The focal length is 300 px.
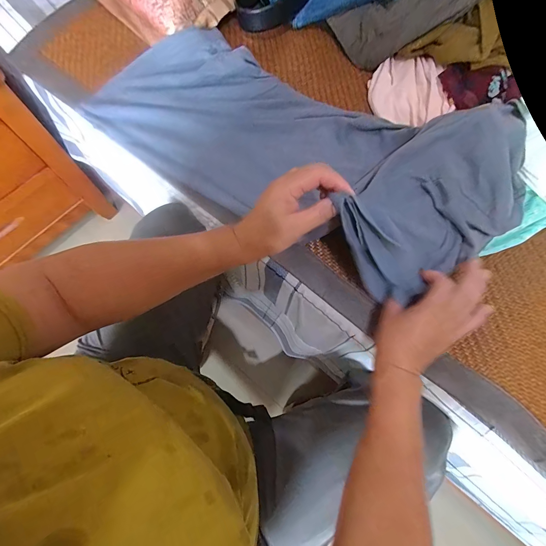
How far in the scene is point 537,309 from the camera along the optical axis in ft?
1.31

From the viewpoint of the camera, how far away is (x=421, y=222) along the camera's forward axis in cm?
38.0

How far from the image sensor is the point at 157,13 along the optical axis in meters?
0.49

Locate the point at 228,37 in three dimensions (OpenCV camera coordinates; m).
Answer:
(-0.081, -0.429, 0.549)

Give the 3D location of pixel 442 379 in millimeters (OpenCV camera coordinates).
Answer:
(209, 132, 372)

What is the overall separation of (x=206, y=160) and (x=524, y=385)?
0.53m

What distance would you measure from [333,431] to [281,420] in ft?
0.32

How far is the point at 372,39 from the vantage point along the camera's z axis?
0.52 metres

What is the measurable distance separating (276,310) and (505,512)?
20.99 inches

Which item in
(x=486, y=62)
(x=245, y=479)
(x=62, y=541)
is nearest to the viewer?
(x=62, y=541)

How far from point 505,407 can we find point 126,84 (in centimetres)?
71.3

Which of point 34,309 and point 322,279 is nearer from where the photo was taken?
point 34,309

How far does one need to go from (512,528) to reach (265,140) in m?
0.82

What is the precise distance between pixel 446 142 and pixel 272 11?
394mm

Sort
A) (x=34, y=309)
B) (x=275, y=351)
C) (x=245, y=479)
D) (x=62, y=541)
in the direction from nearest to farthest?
(x=62, y=541)
(x=34, y=309)
(x=245, y=479)
(x=275, y=351)

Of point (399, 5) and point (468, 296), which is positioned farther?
point (399, 5)

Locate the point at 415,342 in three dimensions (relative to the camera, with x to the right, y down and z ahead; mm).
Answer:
(161, 79, 341)

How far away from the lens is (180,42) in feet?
1.67

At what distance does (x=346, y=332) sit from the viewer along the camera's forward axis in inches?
16.77

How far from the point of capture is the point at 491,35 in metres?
0.45

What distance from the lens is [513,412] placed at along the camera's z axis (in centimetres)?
35.6

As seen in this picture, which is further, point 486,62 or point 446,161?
point 486,62

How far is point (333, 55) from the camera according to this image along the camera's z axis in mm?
547
